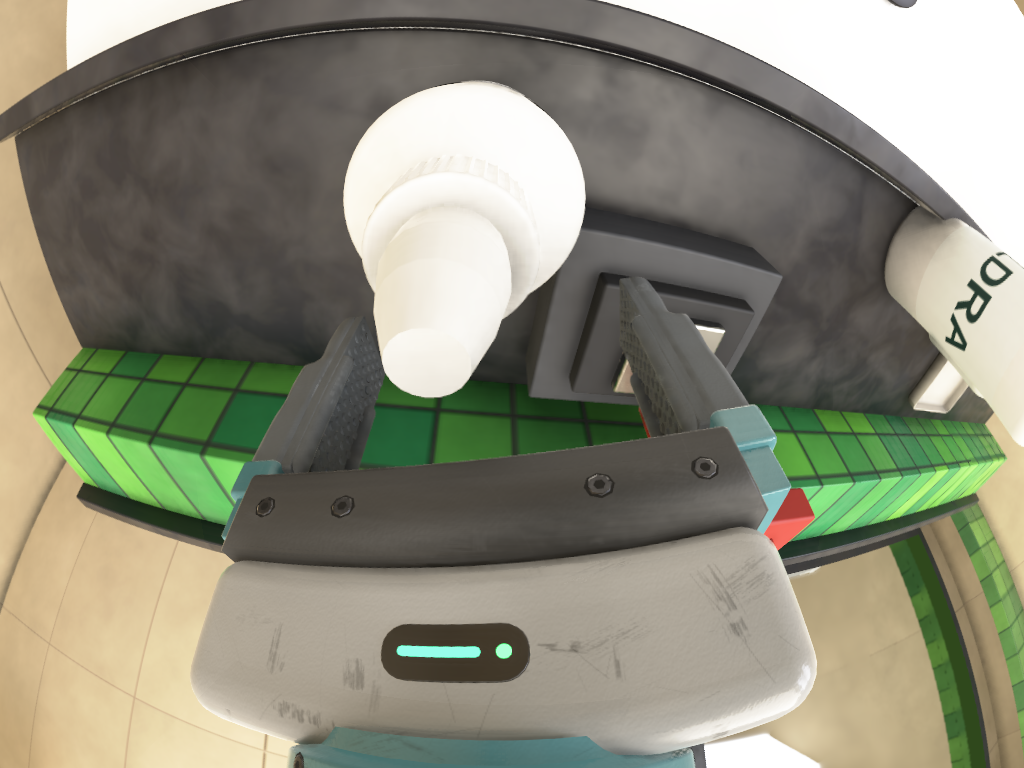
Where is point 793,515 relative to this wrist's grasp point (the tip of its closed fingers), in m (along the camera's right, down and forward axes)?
(0.128, 0.078, -0.011)

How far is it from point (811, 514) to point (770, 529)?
0.025 meters

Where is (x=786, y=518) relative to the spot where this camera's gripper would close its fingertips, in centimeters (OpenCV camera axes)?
(12.3, 7.8, -1.3)

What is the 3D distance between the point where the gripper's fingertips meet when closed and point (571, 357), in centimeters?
8.6

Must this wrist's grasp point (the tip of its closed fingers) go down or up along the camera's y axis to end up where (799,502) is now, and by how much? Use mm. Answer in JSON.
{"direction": "down", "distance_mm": 74}

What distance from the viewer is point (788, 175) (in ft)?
0.601

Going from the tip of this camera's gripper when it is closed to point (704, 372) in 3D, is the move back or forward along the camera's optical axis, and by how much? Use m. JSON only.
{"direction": "back", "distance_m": 0.060}

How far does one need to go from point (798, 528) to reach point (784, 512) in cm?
1.7

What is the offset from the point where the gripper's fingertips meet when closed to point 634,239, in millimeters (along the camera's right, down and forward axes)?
(65, -47, 27)

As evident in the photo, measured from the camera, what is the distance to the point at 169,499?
0.246 m

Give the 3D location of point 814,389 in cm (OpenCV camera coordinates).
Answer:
(28.1, 0.5, 30.8)

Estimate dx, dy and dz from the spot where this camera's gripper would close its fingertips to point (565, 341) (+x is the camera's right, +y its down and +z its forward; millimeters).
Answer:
(36, -2, 68)

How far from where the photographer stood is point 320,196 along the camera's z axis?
192mm

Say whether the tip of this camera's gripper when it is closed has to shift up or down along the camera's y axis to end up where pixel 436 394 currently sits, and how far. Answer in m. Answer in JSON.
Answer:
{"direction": "down", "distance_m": 0.023}

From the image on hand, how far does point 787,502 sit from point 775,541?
0.83 inches

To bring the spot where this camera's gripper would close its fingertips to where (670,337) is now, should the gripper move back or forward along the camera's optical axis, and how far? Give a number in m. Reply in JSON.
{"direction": "back", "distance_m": 0.046}

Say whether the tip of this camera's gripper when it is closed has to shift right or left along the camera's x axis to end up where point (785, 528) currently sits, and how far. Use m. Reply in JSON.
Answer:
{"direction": "right", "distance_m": 0.125}

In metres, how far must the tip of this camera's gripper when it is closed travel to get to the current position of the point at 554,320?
0.066

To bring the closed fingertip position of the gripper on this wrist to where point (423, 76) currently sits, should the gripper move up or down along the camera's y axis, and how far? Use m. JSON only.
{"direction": "up", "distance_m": 0.126}

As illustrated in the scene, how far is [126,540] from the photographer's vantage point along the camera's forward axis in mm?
586
